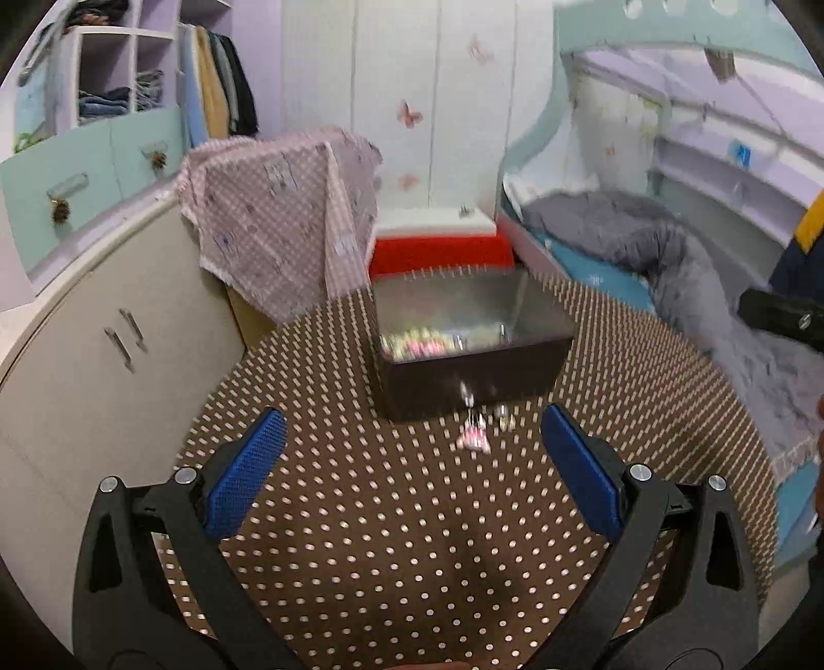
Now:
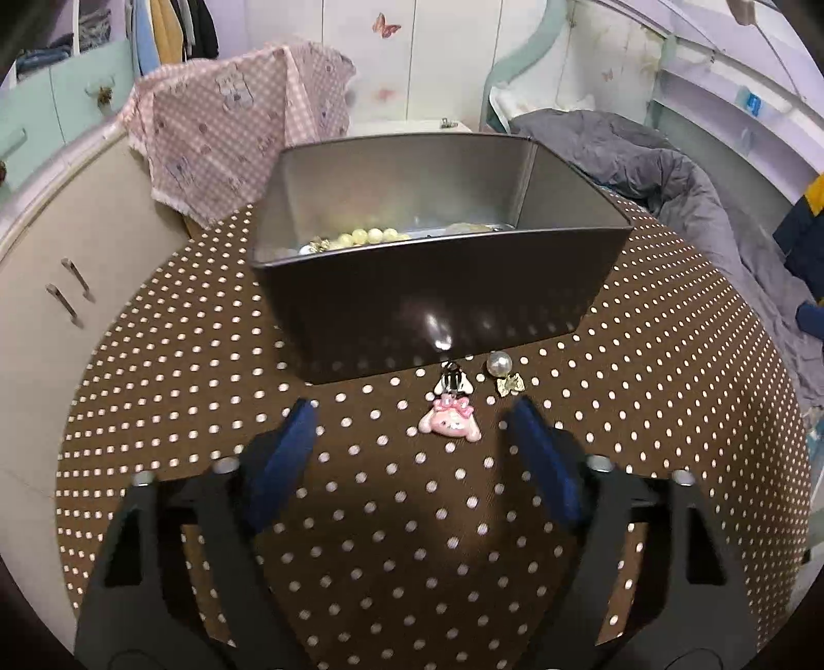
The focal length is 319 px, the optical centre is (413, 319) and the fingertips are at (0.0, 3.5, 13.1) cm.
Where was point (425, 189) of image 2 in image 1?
[456, 306]
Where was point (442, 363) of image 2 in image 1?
[468, 409]
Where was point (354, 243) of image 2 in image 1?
[412, 339]
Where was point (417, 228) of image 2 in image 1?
[452, 328]
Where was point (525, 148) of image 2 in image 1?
[521, 276]
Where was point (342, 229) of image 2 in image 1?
[404, 329]
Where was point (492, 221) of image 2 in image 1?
[500, 321]
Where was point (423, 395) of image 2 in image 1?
[457, 427]
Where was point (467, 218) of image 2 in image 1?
[484, 320]
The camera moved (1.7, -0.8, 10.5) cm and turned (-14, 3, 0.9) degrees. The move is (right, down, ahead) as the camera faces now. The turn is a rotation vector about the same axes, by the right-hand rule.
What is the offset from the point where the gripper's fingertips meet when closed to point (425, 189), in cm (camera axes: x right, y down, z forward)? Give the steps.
Same point in image 1: (456, 306)
Lens distortion: too large to triangulate
Depth ≈ 16.8 cm
Right of the camera ≈ 0.7 cm
Down from the camera ≈ -7.2 cm
Offset = (right, down, depth) - fingertips = (0.7, -7.2, 16.8) - (0.0, 3.5, 13.1) = (0.7, -10.7, 3.7) cm
Is that point where the fingertips would close? no
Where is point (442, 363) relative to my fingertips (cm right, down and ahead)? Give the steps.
Same point in image 1: (468, 409)
Lens distortion: too large to triangulate
Depth ≈ 13.8 cm
Right of the camera = (x - centre x) × depth / focal length = (442 - 413) × 13.8 / 319 = 1.3 cm
Down from the camera = (y - centre y) × depth / focal length = (363 - 319) × 13.8 / 319 = 1.9 cm
Offset = (right, down, depth) - fingertips = (1.3, 1.9, 13.8) - (0.0, 3.5, 13.1) = (1.3, -1.6, 0.7) cm
Is that point where the fingertips would close? maybe
